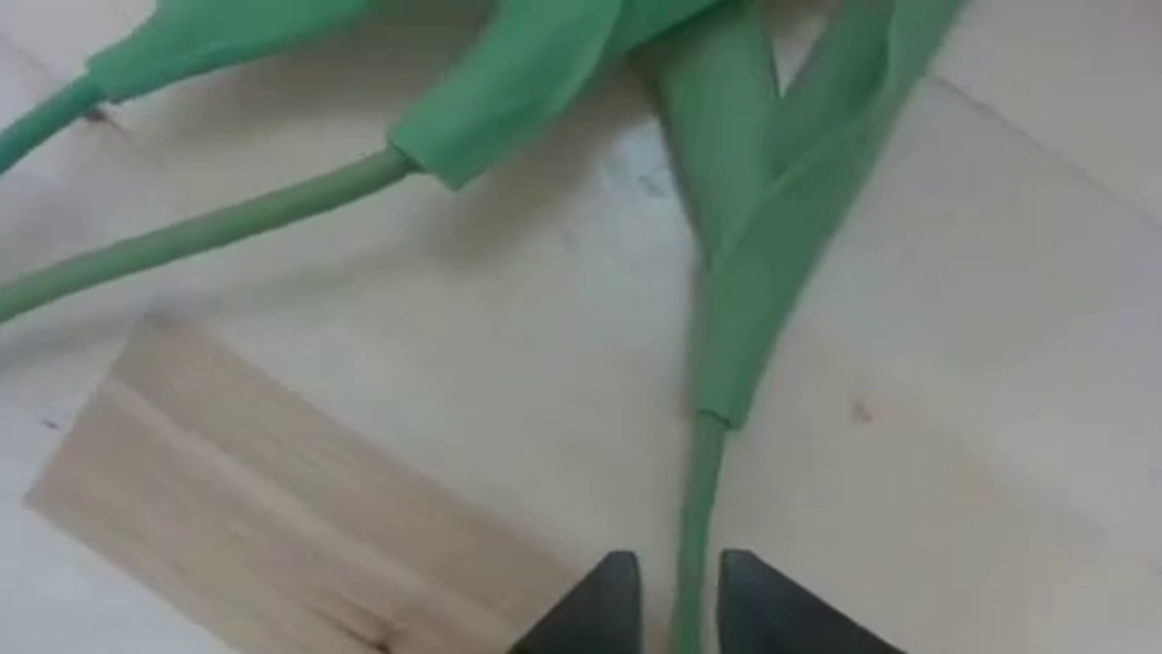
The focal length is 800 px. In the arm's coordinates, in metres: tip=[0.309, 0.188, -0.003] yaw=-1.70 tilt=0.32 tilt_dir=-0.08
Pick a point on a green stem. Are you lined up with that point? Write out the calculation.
Green stem: pixel (692, 550)
Going straight down, the gripper lands at: (674, 564)
Gap right in the picture: about 0.003 m
Gap up in the picture: about 0.001 m
Picture right, in the arm's axes = (cos(yaw), sin(yaw)) = (cos(-1.70), sin(-1.70)) = (-0.129, -0.992)
Picture up, in the arm's axes = (-sin(yaw), cos(yaw)) = (0.992, -0.129)
Move = gap right * picture right + gap up * picture up = 0.003 * (-0.129, -0.992) + 0.001 * (0.992, -0.129) = (0.001, -0.003) m
New position = tip + move = (0.309, 0.188) + (0.001, -0.003) = (0.310, 0.185) m
Length of the move = sqrt(0.001^2 + (-0.003)^2) = 0.003 m
Lined up (within 0.02 m)? 0.003 < 0.02, so yes
